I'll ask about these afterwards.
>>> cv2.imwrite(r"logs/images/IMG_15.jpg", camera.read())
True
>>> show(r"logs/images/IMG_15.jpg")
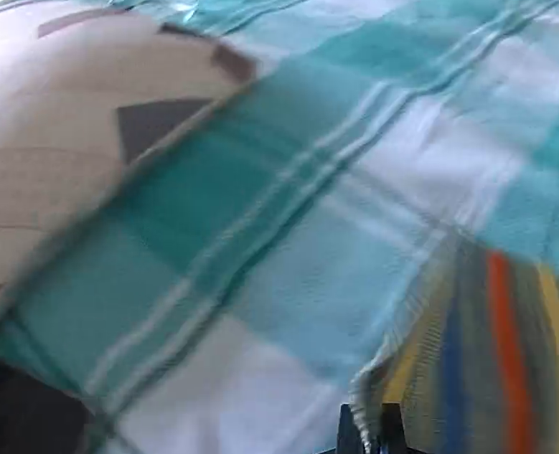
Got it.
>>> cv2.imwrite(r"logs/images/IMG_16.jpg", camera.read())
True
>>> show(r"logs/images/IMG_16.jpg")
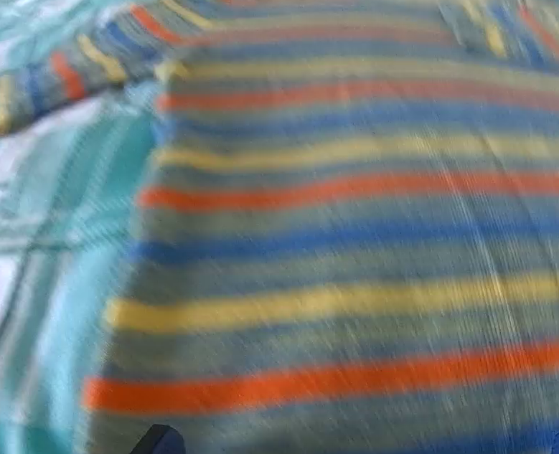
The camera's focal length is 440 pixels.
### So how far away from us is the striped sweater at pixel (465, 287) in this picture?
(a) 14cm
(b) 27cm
(a)

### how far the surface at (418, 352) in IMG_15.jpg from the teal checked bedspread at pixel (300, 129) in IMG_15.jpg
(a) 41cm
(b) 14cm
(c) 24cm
(b)

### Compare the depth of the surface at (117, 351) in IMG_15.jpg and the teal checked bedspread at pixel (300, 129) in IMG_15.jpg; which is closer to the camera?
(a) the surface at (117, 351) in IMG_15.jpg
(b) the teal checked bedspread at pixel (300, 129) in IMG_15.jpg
(a)

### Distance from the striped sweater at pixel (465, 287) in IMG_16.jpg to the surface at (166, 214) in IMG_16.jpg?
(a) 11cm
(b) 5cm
(a)

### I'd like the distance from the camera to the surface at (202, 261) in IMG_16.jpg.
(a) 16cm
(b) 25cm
(a)

